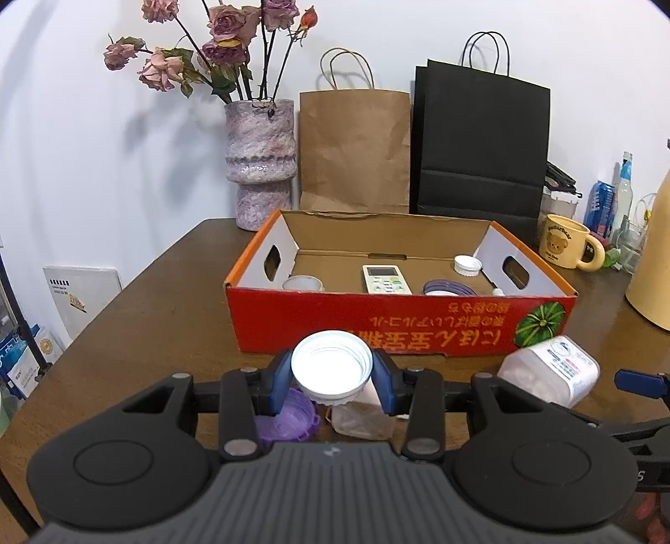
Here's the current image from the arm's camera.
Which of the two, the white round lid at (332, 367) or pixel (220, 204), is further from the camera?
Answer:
Measured from the camera, the farther of the white round lid at (332, 367) and pixel (220, 204) is pixel (220, 204).
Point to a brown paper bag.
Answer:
(354, 151)
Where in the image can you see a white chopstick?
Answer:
I can't see the white chopstick here.
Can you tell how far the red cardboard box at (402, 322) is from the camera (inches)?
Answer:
In this image, the depth of the red cardboard box at (402, 322) is roughly 9.9in.
